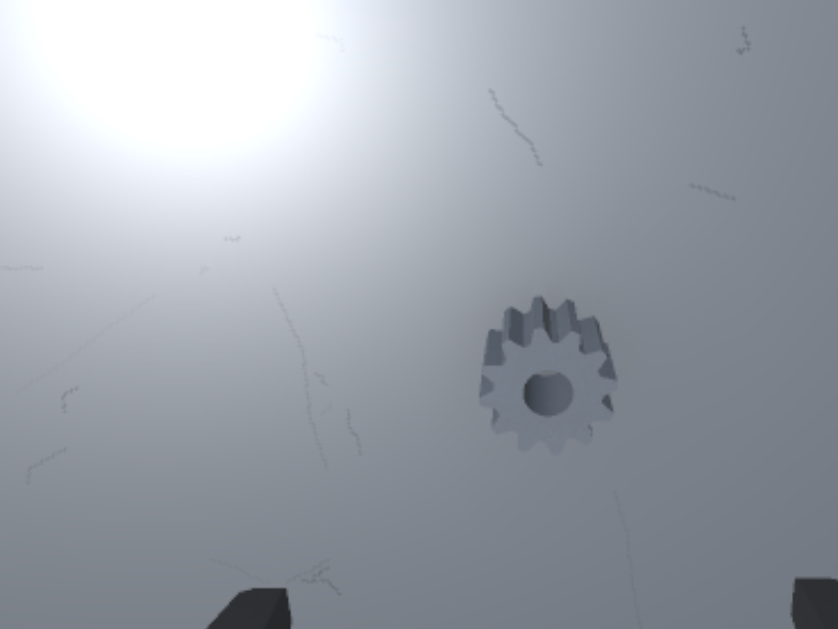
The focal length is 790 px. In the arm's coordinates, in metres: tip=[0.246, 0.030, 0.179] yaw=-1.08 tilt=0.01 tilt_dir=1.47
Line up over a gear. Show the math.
Gear: at (548, 393)
Going straight down, the gripper lands at: (533, 369)
Error right in the image ≈ 0.004 m
Error up in the image ≈ -0.002 m
Image right, in the arm's axes = (cos(yaw), sin(yaw)) = (cos(-1.08), sin(-1.08)) = (0.471, -0.882)
Image up, in the arm's axes = (-sin(yaw), cos(yaw)) = (0.882, 0.471)
Move = error right × image right + error up × image up = 0.004 × (0.471, -0.882) + (-0.002) × (0.882, 0.471) = (0.000, -0.004) m
Target = tip + move = (0.246, 0.030) + (0.000, -0.004) = (0.246, 0.026) m
Distance to move = √(0.000² + (-0.004)²) = 0.004 m
Lined up before moving (within 0.02 m)? 0.004 < 0.02, so yes
